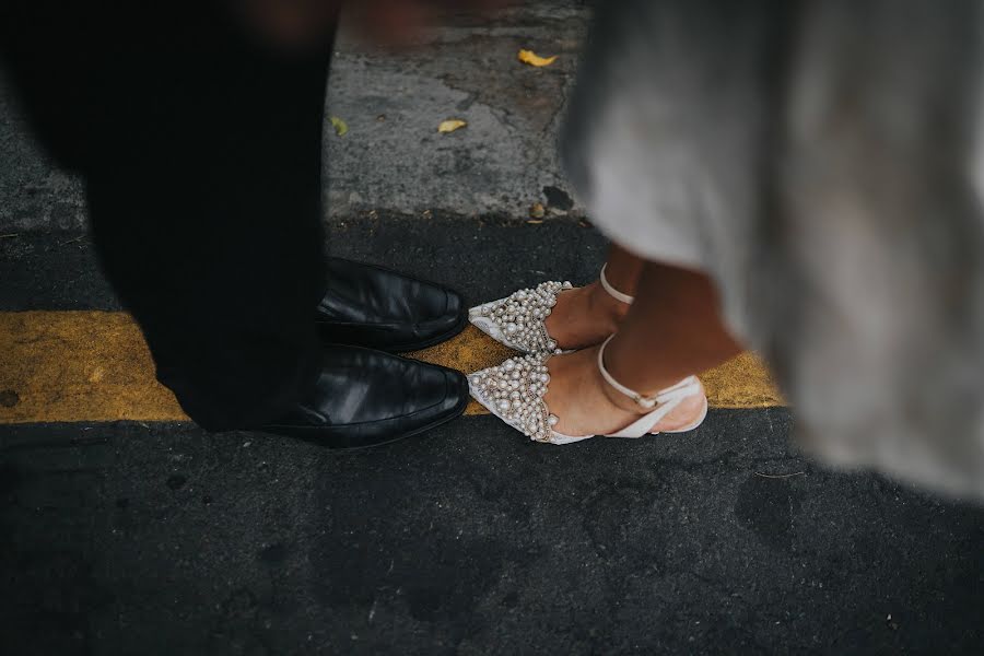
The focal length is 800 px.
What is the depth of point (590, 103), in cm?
43.9
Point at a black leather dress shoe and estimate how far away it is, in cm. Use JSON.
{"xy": [374, 400], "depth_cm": 79.7}
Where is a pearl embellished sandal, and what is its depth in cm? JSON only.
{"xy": [538, 421], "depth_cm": 82.2}
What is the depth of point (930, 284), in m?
0.393
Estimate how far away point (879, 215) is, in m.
0.391
